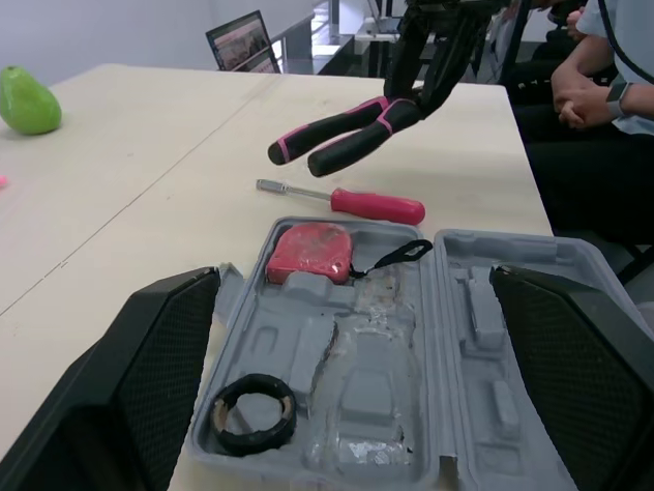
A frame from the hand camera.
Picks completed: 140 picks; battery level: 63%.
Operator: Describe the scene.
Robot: A pale tabletop holds an open grey plastic tool case with a red tape measure and a roll of black tape inside. Behind the case lies a tool with a red handle, and another gripper holds a tool with black and pink handles above the table. People are at the right edge, and a laptop is in the background.
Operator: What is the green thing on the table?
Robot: It looks like a green pear.
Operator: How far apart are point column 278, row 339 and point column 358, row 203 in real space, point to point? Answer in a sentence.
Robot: The distance of point column 278, row 339 from point column 358, row 203 is about 16.8 cm.
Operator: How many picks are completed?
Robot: 140 picks are completed.
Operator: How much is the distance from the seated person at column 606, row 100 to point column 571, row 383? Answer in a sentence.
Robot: Taking depth into account, the seated person at column 606, row 100 and point column 571, row 383 are 108.6 cm apart.
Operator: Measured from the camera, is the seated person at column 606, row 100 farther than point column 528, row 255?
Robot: yes
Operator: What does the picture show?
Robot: It shows an open tool case on a table, seen between two dark gripper fingers, with tools nearby and people sitting at the side.
